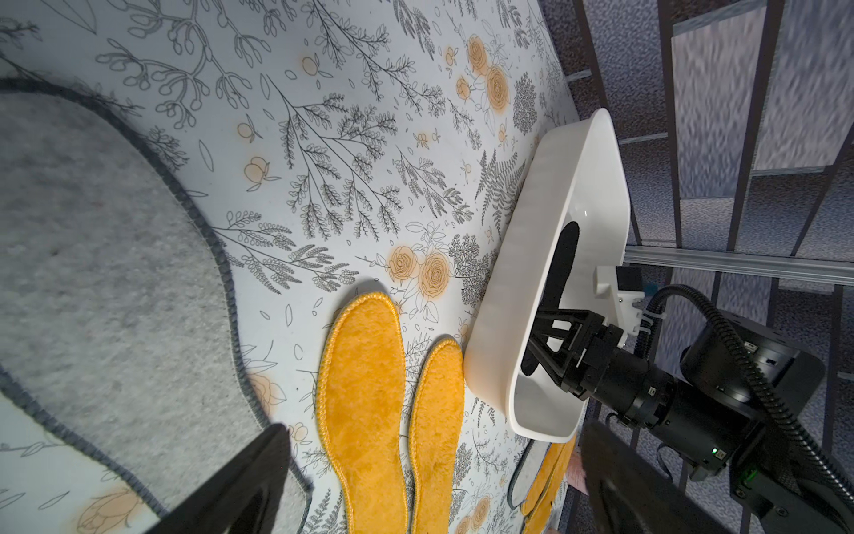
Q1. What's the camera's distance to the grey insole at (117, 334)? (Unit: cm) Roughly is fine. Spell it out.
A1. thirteen centimetres

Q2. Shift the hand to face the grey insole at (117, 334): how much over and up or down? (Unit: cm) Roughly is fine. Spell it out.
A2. left by thirteen centimetres / up by one centimetre

